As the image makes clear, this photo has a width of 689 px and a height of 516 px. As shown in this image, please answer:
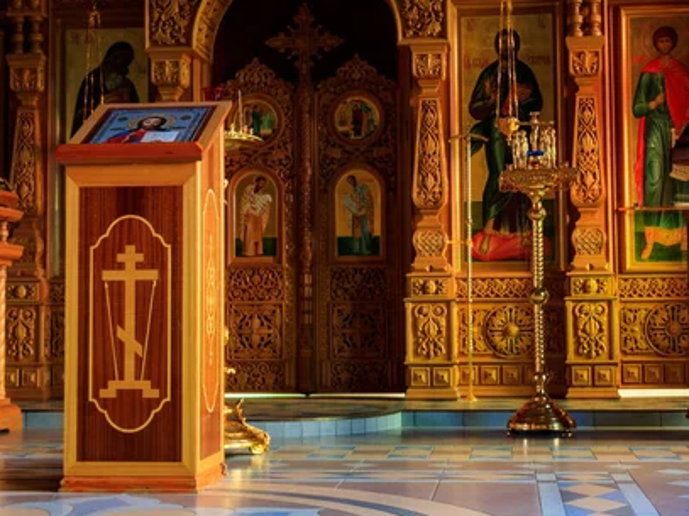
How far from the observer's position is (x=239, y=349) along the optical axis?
37.1 ft

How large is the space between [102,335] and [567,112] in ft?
20.0

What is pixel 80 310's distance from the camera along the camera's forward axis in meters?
5.47

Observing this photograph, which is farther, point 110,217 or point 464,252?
point 464,252

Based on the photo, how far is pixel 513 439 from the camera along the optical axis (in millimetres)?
8219

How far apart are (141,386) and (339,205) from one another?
6.09 m

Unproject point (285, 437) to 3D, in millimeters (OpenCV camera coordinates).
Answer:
(-382, 1156, 8448)

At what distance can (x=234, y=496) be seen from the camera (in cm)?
529

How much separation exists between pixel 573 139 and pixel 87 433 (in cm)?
609

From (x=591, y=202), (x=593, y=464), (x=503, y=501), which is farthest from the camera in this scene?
(x=591, y=202)

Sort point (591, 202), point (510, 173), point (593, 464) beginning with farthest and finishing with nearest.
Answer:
point (591, 202)
point (510, 173)
point (593, 464)

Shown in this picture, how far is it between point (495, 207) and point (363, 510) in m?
6.01

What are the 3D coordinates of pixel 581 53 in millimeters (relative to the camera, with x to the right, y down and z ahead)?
(1905, -1646, 10435)

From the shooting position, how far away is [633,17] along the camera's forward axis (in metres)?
10.7

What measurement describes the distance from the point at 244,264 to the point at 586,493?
6.28 meters

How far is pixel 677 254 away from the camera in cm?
1052

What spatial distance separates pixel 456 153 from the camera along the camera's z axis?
1064 cm

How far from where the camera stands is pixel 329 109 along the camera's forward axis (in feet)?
37.4

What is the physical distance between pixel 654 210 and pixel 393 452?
13.7 feet

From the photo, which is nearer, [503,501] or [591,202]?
[503,501]

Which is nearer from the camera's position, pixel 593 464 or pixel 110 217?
pixel 110 217

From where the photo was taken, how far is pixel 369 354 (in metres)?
11.3

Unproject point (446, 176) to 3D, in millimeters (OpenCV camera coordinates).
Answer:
(818, -654, 10494)
